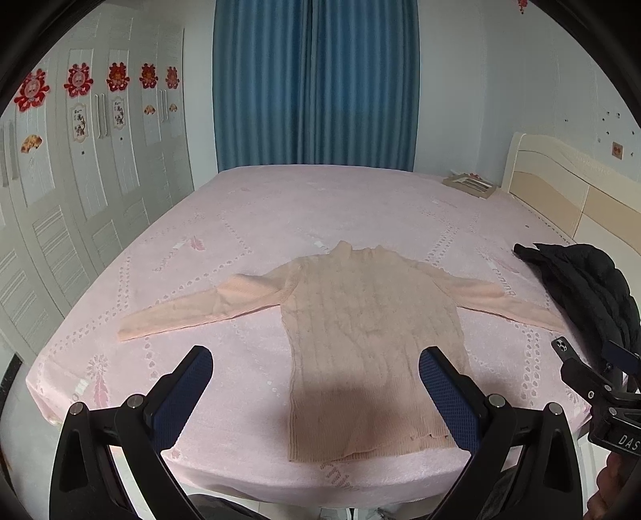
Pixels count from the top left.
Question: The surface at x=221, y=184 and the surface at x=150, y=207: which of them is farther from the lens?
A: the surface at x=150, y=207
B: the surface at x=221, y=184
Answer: A

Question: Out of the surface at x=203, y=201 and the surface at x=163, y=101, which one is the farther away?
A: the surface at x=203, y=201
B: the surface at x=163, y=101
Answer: B

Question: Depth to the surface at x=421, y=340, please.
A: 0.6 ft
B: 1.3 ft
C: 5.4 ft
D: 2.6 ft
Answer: B

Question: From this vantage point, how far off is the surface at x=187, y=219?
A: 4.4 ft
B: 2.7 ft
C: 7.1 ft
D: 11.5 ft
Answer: B

